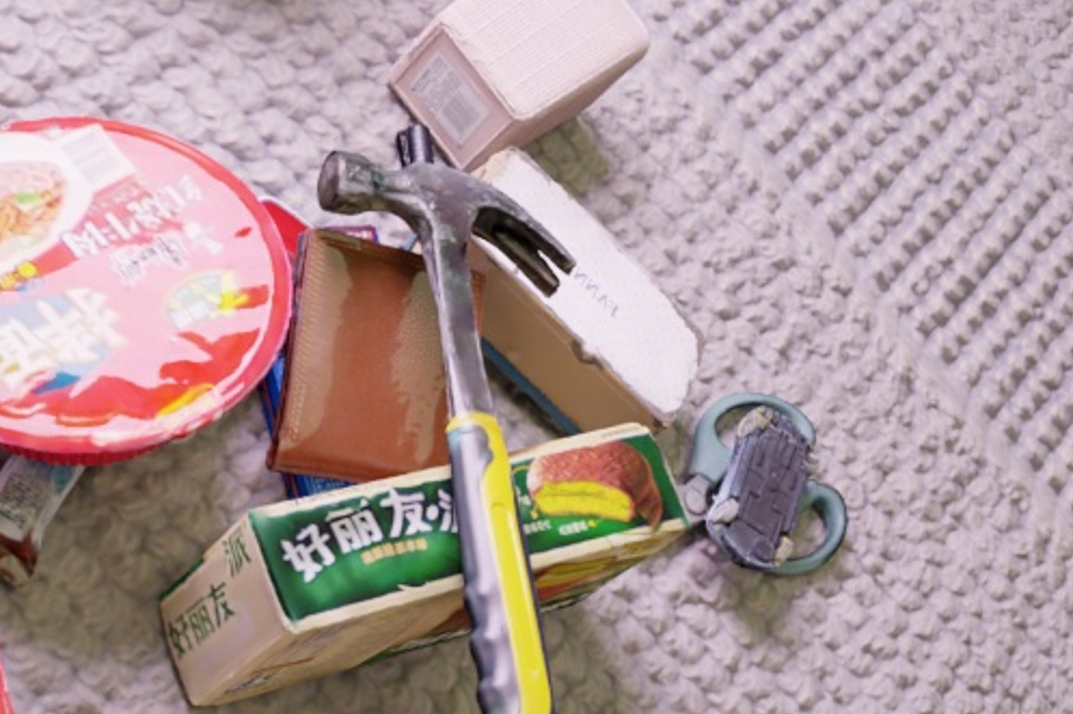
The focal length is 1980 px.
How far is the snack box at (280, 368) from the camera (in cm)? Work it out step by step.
Opposite edges: (308, 228), (285, 496)
Physical span ≈ 13.9 cm
Span in the image = √((308 − 285)² + (496 − 228)²) = 269 px
Depth = focal length × physical span / span in the image = 1980 × 13.9 / 269 = 102.3 cm
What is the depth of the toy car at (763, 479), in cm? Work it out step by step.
Opposite edges: (790, 419), (735, 563)
Physical span ≈ 8.6 cm
Span in the image = √((790 − 735)² + (563 − 419)²) = 154 px
Depth = focal length × physical span / span in the image = 1980 × 8.6 / 154 = 110.6 cm
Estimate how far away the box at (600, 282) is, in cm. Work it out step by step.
Opposite edges: (473, 172), (690, 389)
Physical span ≈ 16.7 cm
Span in the image = √((690 − 473)² + (389 − 172)²) = 307 px
Depth = focal length × physical span / span in the image = 1980 × 16.7 / 307 = 107.7 cm
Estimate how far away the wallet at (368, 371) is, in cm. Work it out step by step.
Opposite edges: (357, 237), (357, 482)
Physical span ≈ 12.2 cm
Span in the image = 482 − 237 = 245 px
Depth = focal length × physical span / span in the image = 1980 × 12.2 / 245 = 98.6 cm
